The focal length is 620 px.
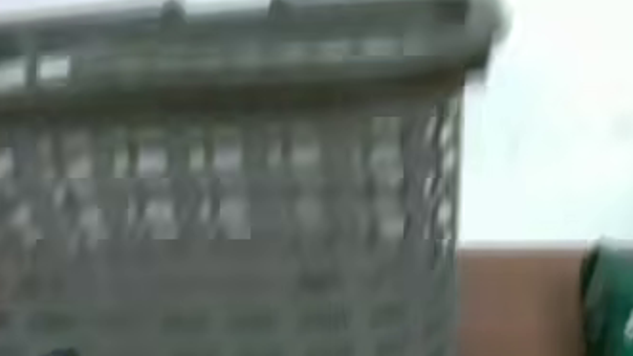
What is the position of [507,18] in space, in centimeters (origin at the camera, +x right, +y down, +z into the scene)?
(18.0, -15.0, 56.0)

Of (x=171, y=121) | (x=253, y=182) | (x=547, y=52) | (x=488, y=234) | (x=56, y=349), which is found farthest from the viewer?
(x=488, y=234)

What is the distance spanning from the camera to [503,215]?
2.076ft

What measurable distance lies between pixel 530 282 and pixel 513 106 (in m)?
0.170

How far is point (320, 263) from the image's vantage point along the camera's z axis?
27.9 centimetres

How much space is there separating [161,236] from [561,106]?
0.434 meters

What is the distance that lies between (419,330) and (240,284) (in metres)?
0.091

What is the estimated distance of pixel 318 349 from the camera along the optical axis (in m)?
0.309

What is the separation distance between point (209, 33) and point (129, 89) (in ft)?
1.058

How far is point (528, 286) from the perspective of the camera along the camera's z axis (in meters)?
0.567

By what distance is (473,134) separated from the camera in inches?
24.04

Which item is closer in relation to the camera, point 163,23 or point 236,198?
point 236,198

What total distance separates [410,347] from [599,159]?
0.373 m

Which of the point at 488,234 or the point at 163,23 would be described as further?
the point at 488,234

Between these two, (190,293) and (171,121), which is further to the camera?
(190,293)

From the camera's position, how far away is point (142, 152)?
255 millimetres

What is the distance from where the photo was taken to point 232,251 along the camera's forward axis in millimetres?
280

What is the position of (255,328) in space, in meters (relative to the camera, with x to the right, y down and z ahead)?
(-0.028, 0.071, 0.306)

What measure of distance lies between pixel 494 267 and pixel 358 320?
1.138 feet

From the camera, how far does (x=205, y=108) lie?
0.728ft

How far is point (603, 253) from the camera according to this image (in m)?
0.463

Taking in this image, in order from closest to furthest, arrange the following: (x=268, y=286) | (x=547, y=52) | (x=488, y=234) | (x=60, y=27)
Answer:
(x=268, y=286)
(x=60, y=27)
(x=547, y=52)
(x=488, y=234)

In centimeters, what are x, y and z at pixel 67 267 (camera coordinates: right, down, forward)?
(-11.4, 4.1, 30.9)
